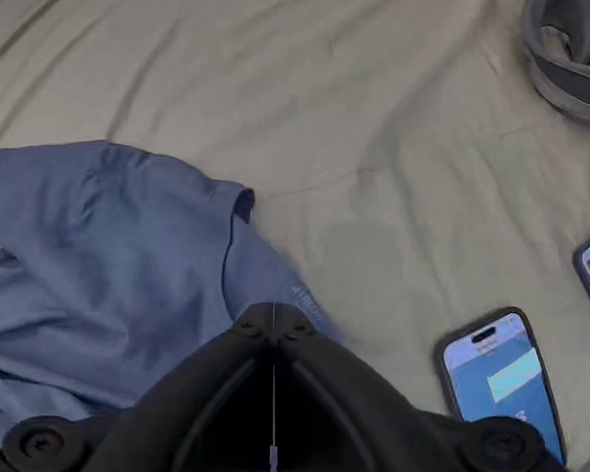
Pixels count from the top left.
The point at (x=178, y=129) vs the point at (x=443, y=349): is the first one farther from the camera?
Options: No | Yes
Yes

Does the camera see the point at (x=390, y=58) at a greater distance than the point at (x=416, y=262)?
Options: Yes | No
Yes

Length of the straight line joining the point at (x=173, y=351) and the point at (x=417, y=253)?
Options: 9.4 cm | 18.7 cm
18.7 cm

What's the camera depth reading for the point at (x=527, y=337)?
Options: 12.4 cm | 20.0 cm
20.0 cm

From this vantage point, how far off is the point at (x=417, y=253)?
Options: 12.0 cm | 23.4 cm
23.4 cm

